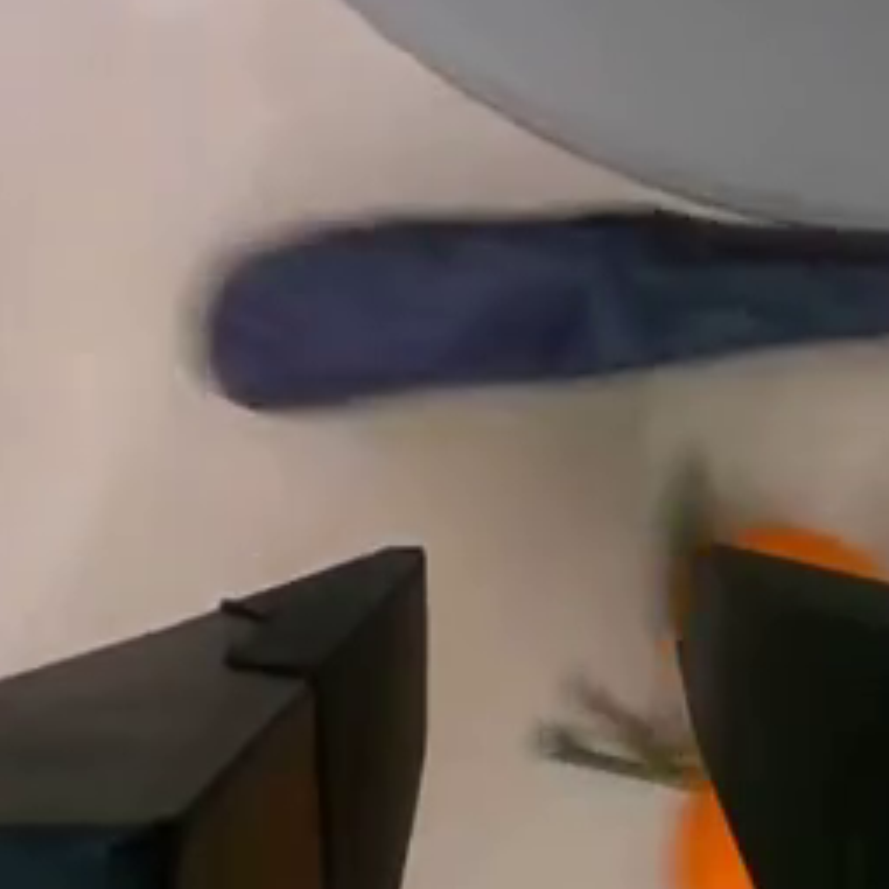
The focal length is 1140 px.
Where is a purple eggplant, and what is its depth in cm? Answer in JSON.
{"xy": [642, 316], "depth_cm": 25.8}
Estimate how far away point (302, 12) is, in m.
0.291
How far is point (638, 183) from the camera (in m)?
0.262
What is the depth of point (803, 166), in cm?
24.6
